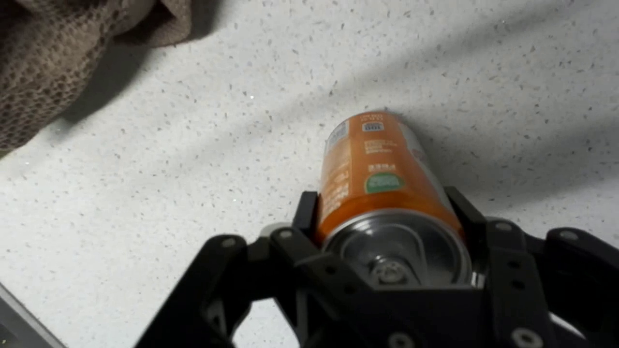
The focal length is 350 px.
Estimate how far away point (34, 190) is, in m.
0.263
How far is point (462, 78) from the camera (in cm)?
19.4
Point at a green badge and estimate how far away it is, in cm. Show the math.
Pixel: (383, 182)
Endpoints: (365, 184), (402, 179)
Apparent size = √((402 − 365)² + (184 − 179)²) = 37 px
Physical size ≈ 1.4 cm
Depth = focal length × physical size / apparent size = 350 × 1.4 / 37 = 13.2 cm
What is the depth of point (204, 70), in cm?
20.8
